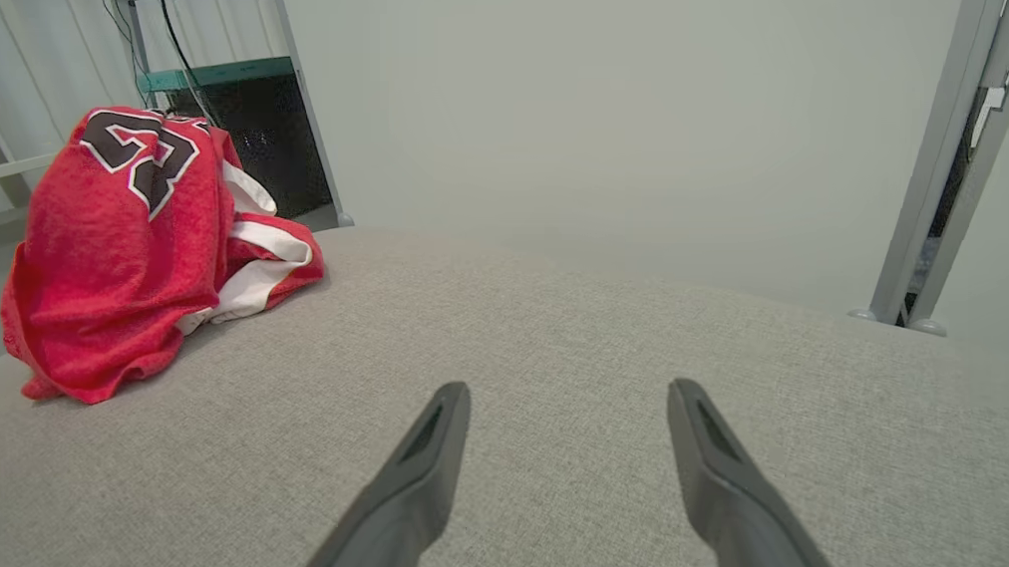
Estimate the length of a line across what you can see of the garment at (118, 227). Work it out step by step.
Physical size ≈ 14.2 cm
Edge pixels: (68, 139), (183, 341)
Apparent size = sqrt((183 - 68)^2 + (341 - 139)^2) = 232 px
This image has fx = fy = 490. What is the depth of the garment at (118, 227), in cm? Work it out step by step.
Distance from the camera = focal length * physical size / apparent size = 490 * 14.2 / 232 = 30.0 cm
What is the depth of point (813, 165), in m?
0.556
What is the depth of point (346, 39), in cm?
79.4
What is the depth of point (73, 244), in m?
0.296
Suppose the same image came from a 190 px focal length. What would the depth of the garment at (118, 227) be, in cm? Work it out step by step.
Distance from the camera = focal length * physical size / apparent size = 190 * 14.2 / 232 = 11.6 cm
